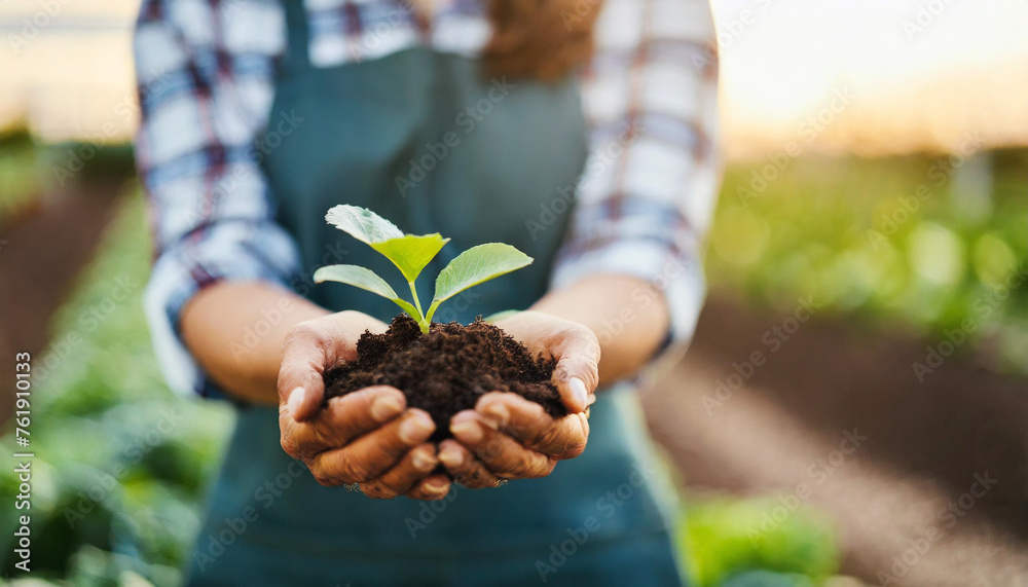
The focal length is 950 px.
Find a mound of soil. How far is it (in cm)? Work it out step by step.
Position in the image: (446, 369)
Opposite edges: (327, 371), (551, 375)
Apparent size = sqrt((551 - 327)^2 + (375 - 371)^2) = 224 px
Real size: about 12.0 cm
Depth = focal length * real size / apparent size = 950 * 12.0 / 224 = 50.9 cm
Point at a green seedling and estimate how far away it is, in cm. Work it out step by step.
Position in the image: (415, 260)
Opposite edges: (317, 270), (530, 262)
Apparent size = sqrt((530 - 317)^2 + (270 - 262)^2) = 213 px
Real size: about 11.9 cm
Depth = focal length * real size / apparent size = 950 * 11.9 / 213 = 53.1 cm
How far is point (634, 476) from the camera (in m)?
0.766
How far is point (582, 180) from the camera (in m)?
0.789
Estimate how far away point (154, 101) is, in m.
0.727
